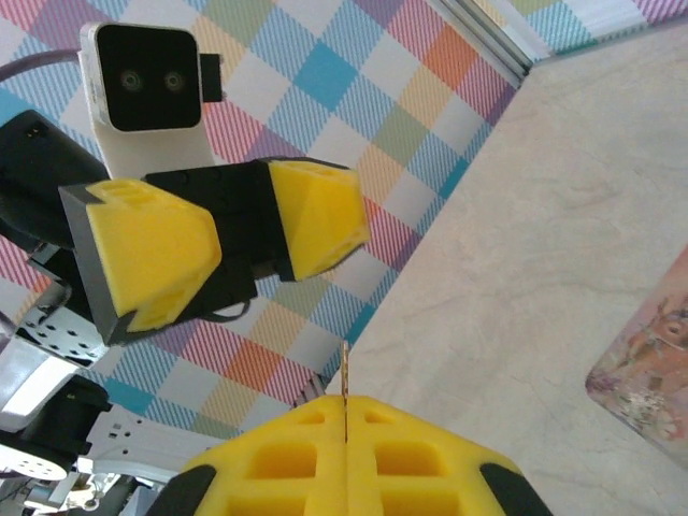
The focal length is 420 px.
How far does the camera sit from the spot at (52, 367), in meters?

About 0.317 m

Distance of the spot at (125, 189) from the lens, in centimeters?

About 14.3 cm

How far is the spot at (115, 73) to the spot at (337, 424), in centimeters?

About 16.7 cm

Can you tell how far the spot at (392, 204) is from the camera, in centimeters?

About 82.0 cm

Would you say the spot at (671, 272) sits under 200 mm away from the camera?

No

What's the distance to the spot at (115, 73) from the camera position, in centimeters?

About 17.0 cm

